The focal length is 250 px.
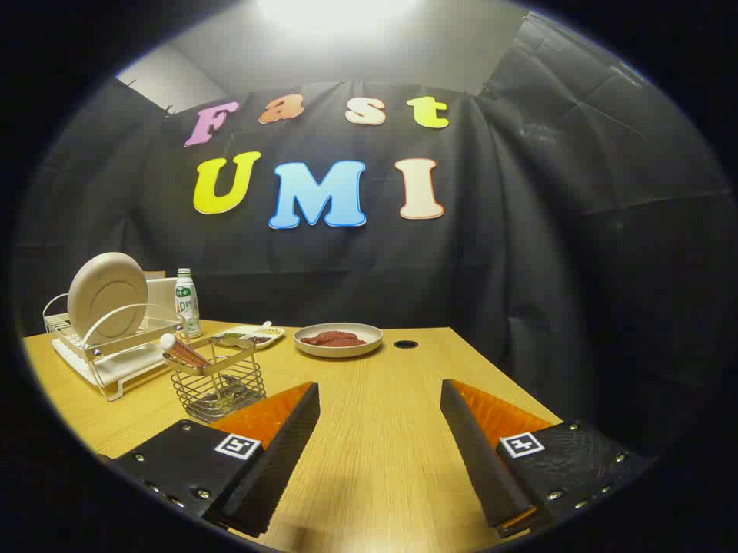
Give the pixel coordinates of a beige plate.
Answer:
(106, 296)

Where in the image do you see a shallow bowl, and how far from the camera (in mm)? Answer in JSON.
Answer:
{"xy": [337, 339], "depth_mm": 491}

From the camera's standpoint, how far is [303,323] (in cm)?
82.1

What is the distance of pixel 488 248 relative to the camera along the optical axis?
2.757 feet

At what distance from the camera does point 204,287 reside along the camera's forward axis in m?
0.815

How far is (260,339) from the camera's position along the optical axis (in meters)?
0.507

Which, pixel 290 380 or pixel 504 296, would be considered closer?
pixel 290 380

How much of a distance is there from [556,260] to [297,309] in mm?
848

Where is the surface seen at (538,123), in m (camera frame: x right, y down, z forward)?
(0.554, -0.609, 0.540)

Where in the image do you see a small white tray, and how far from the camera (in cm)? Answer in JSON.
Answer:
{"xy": [250, 332], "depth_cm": 56.0}

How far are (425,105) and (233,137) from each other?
0.914 metres

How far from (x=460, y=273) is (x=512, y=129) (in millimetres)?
721

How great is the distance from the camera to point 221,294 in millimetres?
817

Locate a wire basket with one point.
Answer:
(220, 384)

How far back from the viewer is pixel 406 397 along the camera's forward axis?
0.866 feet

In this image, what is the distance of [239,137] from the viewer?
0.865 meters

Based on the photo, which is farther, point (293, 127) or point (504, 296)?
point (293, 127)

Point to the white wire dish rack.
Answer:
[116,355]

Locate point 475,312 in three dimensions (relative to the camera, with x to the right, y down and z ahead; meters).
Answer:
(0.374, 0.146, 0.822)

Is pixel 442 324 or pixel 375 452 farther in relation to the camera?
pixel 442 324

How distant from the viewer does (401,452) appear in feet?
0.526

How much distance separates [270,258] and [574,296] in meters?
0.964

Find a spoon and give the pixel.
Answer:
(184, 354)
